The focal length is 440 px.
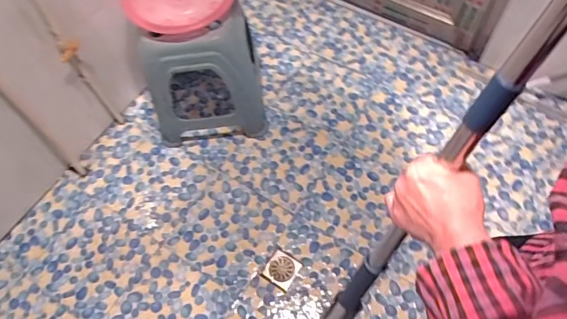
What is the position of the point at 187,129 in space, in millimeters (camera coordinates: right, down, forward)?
(-315, -99, 1453)

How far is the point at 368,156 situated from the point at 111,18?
37.07 inches

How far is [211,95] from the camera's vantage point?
5.321 feet

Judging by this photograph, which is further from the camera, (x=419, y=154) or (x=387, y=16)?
(x=387, y=16)

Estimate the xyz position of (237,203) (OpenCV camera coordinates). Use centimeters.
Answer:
(-14.7, 13.9, 142.2)

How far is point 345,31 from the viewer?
5.656 ft

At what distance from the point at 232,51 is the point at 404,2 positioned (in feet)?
2.441

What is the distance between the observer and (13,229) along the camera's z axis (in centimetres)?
142.3

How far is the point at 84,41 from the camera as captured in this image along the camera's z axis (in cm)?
133.7

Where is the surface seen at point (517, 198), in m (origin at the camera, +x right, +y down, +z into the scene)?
(0.724, 0.119, 1.390)

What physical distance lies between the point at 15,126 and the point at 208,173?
57.7 cm

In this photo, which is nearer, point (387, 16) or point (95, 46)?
point (95, 46)

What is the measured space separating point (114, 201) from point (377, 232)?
84.5 centimetres

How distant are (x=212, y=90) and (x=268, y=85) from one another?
20.9 cm

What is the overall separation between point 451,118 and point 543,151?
0.300m

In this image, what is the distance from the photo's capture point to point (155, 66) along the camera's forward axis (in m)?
1.218

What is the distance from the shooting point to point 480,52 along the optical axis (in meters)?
1.588

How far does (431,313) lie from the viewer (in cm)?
39.9

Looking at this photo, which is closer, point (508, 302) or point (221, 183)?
point (508, 302)

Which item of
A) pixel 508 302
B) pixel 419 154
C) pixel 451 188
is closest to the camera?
pixel 508 302

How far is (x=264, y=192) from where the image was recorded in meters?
1.436

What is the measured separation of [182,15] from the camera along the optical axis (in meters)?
1.228

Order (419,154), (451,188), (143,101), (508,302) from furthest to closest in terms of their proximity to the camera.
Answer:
(143,101) > (419,154) > (451,188) > (508,302)
